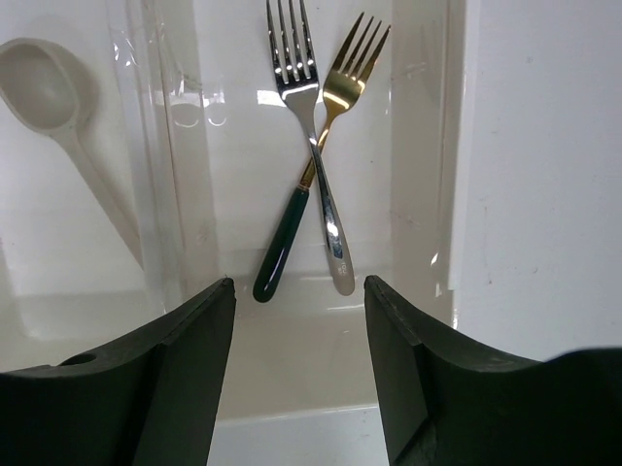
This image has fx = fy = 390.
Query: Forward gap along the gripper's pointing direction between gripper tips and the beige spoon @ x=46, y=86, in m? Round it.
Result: 0.13 meters.
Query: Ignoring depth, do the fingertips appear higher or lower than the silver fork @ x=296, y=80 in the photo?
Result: In the photo, the fingertips appear lower than the silver fork @ x=296, y=80.
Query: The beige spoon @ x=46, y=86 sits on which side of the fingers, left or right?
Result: Left.
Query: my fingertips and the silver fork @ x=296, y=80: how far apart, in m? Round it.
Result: 0.14 meters.
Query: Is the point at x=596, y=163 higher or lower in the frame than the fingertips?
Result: In the frame, the point at x=596, y=163 appears higher than the fingertips.
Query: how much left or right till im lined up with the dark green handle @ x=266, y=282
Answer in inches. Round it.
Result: 1 inch to the left.
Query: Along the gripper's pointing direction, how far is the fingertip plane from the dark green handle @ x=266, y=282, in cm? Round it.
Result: 6 centimeters.
